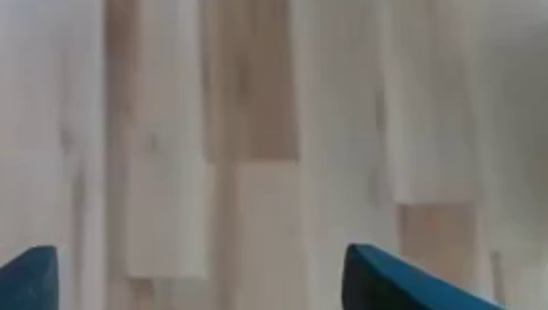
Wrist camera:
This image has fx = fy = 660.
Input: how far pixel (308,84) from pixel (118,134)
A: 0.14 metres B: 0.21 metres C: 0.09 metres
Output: C
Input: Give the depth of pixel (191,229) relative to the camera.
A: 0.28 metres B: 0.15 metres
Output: A
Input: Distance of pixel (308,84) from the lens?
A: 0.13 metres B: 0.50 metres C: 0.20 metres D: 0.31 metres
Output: D
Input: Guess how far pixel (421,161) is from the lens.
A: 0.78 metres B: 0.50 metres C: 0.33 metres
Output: C
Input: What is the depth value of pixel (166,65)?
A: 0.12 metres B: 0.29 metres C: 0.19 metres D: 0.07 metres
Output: B
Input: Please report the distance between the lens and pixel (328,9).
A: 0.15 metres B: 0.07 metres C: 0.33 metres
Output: C
